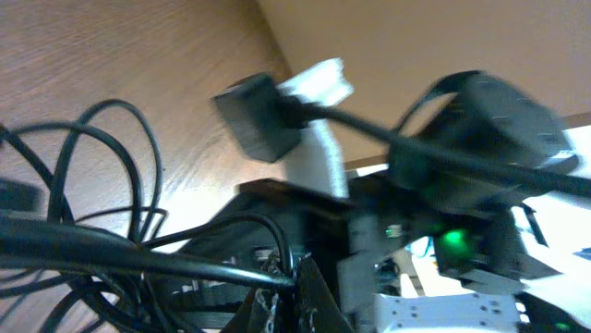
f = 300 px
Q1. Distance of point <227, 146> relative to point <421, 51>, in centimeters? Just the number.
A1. 52.7

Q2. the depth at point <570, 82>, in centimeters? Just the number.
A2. 68.2

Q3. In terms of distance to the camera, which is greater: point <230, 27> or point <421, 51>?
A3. point <421, 51>

